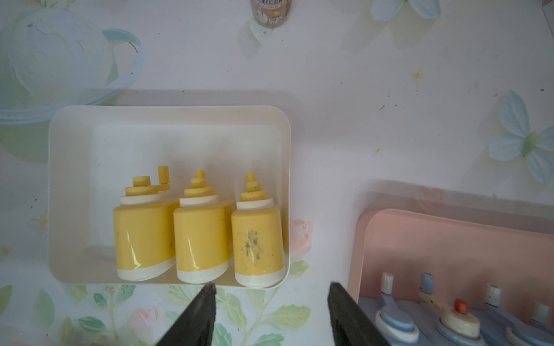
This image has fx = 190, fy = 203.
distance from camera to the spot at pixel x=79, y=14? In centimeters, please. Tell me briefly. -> About 25.7 cm from the camera.
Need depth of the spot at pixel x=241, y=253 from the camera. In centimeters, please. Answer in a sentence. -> The camera is 16.7 cm from the spot at pixel x=241, y=253.
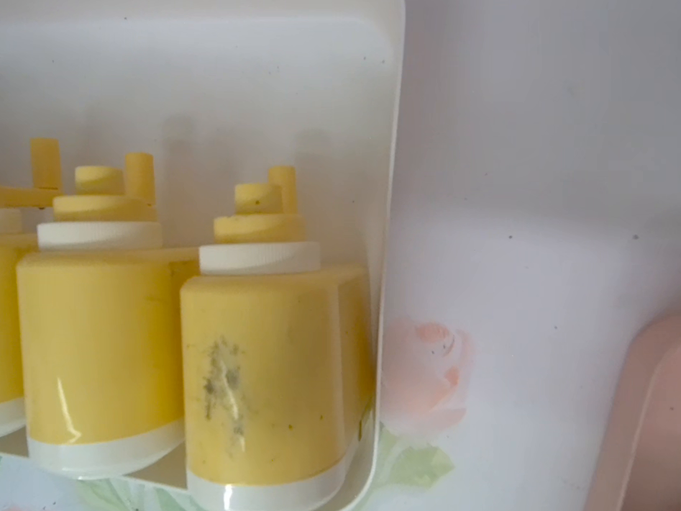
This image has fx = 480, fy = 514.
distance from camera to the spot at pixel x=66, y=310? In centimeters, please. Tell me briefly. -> About 13.8 cm from the camera.
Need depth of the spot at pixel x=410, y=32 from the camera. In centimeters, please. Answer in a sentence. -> The camera is 19.2 cm from the spot at pixel x=410, y=32.
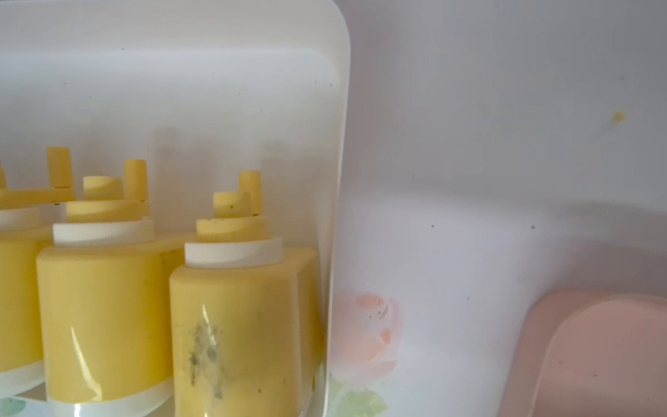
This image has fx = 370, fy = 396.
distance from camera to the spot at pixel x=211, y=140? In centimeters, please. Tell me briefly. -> About 19.9 cm from the camera.
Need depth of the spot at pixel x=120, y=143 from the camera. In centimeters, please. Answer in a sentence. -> The camera is 20.5 cm from the spot at pixel x=120, y=143.
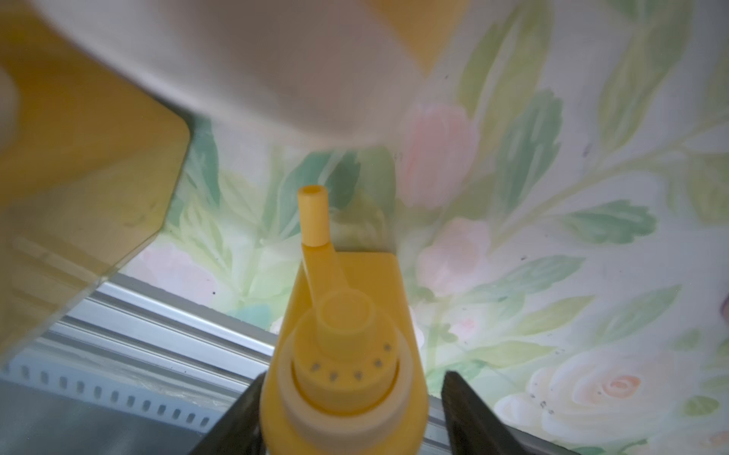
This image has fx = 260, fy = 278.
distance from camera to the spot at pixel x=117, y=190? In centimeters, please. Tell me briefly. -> About 7.5 cm from the camera.
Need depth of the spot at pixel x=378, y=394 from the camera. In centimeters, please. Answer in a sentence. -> The camera is 6.1 cm from the spot at pixel x=378, y=394.
